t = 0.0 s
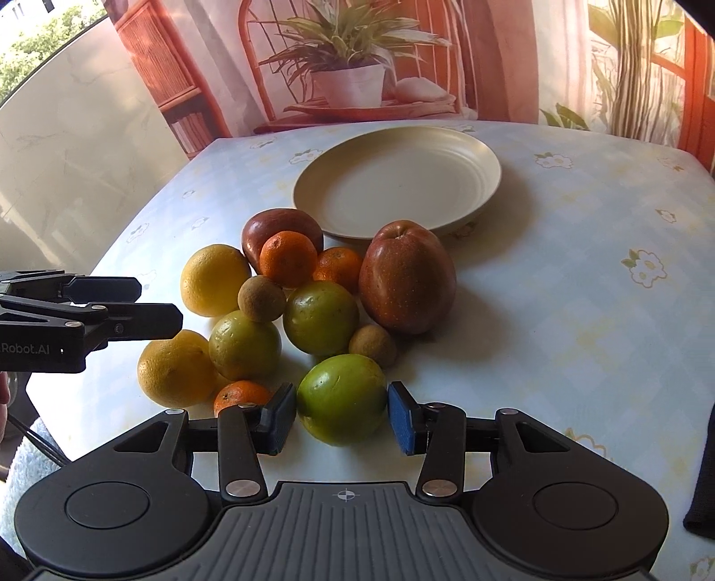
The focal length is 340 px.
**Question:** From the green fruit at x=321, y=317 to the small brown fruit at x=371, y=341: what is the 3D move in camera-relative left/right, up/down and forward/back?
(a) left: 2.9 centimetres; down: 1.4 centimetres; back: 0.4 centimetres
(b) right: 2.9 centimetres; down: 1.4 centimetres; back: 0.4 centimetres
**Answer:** b

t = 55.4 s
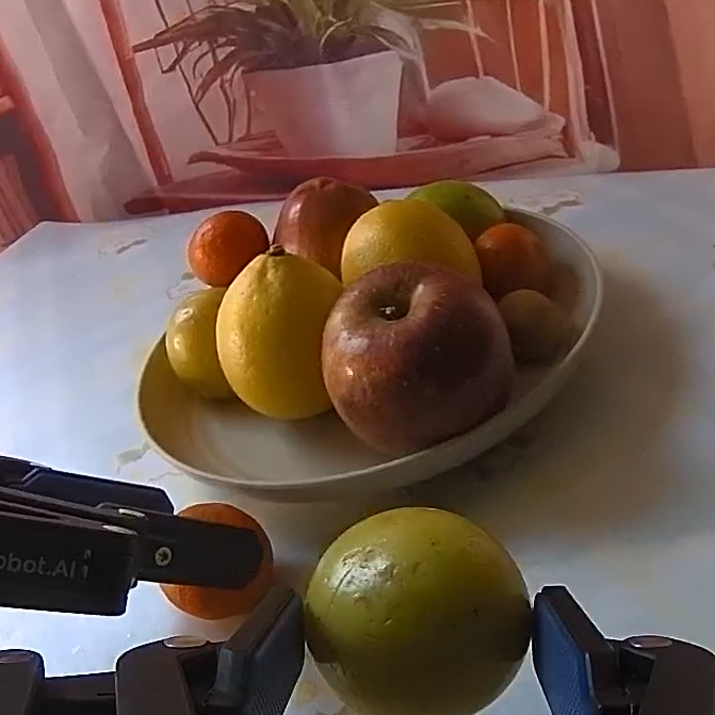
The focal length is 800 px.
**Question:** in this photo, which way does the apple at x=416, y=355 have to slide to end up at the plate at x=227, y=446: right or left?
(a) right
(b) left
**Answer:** b

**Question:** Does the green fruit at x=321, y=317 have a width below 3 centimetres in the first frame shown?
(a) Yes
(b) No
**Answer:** b

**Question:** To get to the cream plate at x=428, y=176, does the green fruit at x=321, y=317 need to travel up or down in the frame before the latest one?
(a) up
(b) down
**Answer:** a

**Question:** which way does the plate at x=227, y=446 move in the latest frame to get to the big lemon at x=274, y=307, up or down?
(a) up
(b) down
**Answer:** a

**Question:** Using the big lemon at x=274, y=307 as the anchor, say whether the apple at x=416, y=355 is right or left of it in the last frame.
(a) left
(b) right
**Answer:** b

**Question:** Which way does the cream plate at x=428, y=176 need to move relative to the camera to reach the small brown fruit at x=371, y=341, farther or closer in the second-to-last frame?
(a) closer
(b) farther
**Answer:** a

